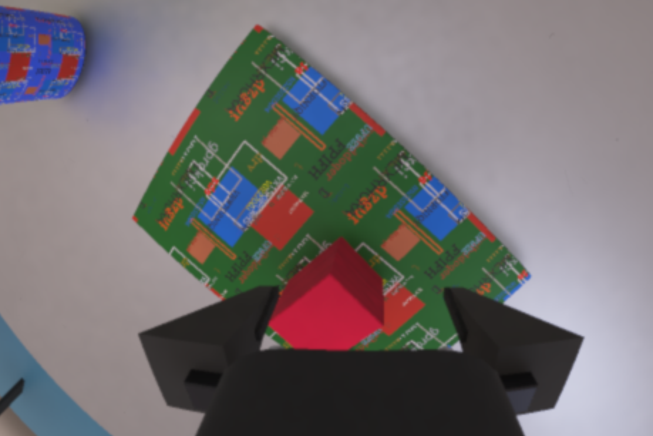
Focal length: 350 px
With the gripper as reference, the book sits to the left.
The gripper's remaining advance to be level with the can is 6 cm.
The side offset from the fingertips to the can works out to 23 cm left.
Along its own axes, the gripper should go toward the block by 2 cm left and 3 cm down.
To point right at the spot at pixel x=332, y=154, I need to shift 2 cm left and 4 cm up.
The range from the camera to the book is 21 cm.
